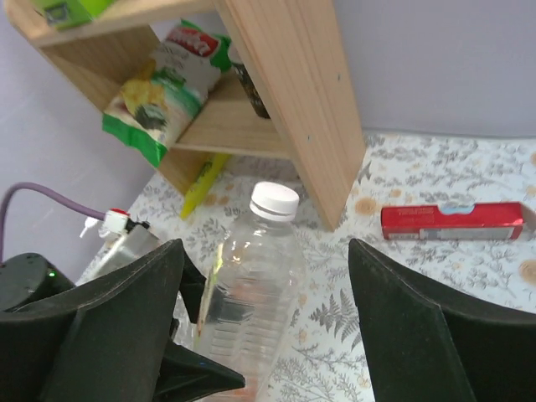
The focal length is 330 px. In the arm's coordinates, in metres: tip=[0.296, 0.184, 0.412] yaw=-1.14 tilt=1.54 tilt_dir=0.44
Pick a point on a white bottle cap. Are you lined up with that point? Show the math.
White bottle cap: pixel (274, 201)
Spot straight below the gripper: (381, 388)
Offset right in the picture ≈ -0.025 m
Offset up in the picture ≈ 0.091 m
Picture right, in the arm's axes = (cos(yaw), sin(yaw)) = (cos(-1.14), sin(-1.14)) = (0.418, -0.909)
Picture up, in the arm's axes = (-sin(yaw), cos(yaw)) = (0.909, 0.418)
Move = offset right × picture right + offset up × picture up = -0.025 × (0.418, -0.909) + 0.091 × (0.909, 0.418) = (0.072, 0.061) m
New position = tip + move = (0.296, 0.184) + (0.072, 0.061) = (0.368, 0.245) m
Length of the move = √(0.072² + 0.061²) = 0.094 m
Lined up (within 0.02 m)? 0.094 ≥ 0.02, so no
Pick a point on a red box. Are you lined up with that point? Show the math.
Red box: pixel (494, 221)
Spot straight below the gripper: (381, 388)
Offset right in the picture ≈ 0.198 m
Offset up in the picture ≈ 0.187 m
Picture right, in the arm's axes = (cos(yaw), sin(yaw)) = (cos(-1.14), sin(-1.14)) = (0.418, -0.909)
Picture up, in the arm's axes = (-sin(yaw), cos(yaw)) = (0.909, 0.418)
Move = offset right × picture right + offset up × picture up = 0.198 × (0.418, -0.909) + 0.187 × (0.909, 0.418) = (0.253, -0.102) m
New position = tip + move = (0.296, 0.184) + (0.253, -0.102) = (0.549, 0.082) m
Length of the move = √(0.253² + (-0.102)²) = 0.273 m
Lined up (within 0.02 m)? 0.273 ≥ 0.02, so no
